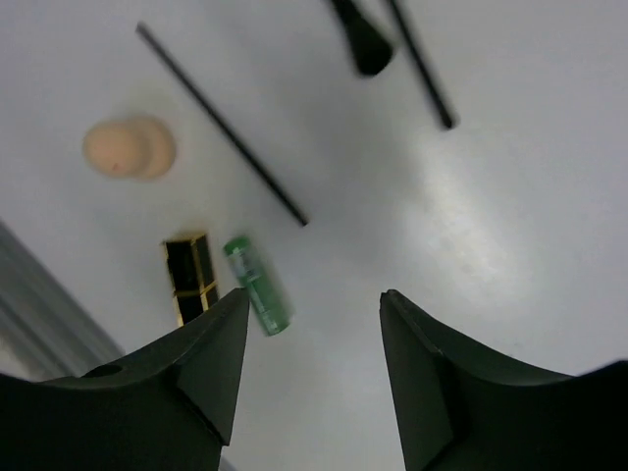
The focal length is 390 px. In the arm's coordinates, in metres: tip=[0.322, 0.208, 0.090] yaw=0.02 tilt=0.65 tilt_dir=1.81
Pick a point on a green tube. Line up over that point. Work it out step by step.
Green tube: pixel (257, 287)
Going straight down, the gripper lands at: (340, 237)
Offset right in the picture ≈ -0.052 m
Offset up in the picture ≈ -0.032 m
Picture right, in the arm's axes = (cos(yaw), sin(yaw)) = (cos(0.02), sin(0.02)) = (1.000, 0.020)
Picture up, in the arm's axes = (-sin(yaw), cos(yaw)) = (-0.020, 1.000)
Move = offset right × picture right + offset up × picture up = -0.052 × (1.000, 0.020) + (-0.032) × (-0.020, 1.000) = (-0.051, -0.033) m
New position = tip + move = (0.322, 0.208) + (-0.051, -0.033) = (0.271, 0.175) m
Distance to move = √((-0.051)² + (-0.033)²) = 0.061 m
Lined up before the move (within 0.02 m)? 0.061 ≥ 0.02, so no
